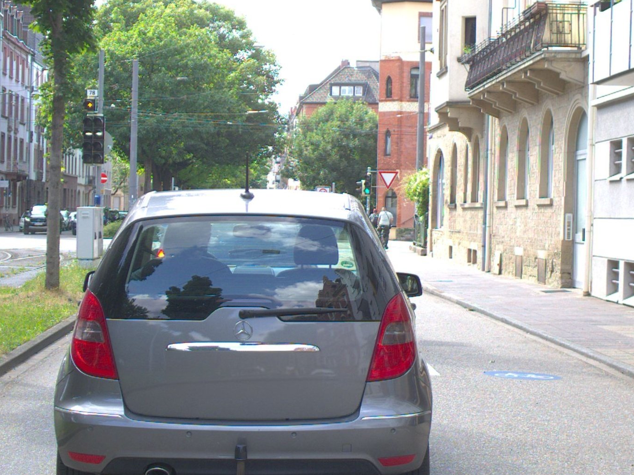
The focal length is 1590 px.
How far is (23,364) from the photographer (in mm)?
14649

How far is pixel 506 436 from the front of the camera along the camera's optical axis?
11075 mm

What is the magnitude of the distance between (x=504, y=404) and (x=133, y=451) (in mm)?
6385

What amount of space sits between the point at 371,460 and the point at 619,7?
18.5 meters

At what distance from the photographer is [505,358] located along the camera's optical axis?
1711cm

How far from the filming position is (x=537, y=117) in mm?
37515

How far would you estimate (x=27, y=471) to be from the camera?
9.04m

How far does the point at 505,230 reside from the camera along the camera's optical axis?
137 ft

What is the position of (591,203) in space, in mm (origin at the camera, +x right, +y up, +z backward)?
(5505, 681, -31971)

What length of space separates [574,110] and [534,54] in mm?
1416

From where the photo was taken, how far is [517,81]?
35669mm

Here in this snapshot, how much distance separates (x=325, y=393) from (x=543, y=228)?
1156 inches

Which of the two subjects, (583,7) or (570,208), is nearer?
(583,7)

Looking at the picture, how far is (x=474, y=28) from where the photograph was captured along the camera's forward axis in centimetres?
4356

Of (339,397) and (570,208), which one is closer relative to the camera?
(339,397)

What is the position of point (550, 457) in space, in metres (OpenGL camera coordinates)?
(1.47, -1.38, -10.07)

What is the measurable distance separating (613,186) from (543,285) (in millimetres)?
5286

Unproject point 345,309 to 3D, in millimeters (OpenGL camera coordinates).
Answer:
(133, -335, -7492)

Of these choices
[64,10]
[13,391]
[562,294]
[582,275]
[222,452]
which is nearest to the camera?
[222,452]

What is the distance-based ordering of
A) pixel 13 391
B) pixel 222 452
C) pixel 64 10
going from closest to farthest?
pixel 222 452 < pixel 13 391 < pixel 64 10

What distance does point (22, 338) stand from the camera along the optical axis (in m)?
16.1

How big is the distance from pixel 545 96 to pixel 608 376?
66.1 feet

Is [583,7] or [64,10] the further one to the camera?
[583,7]
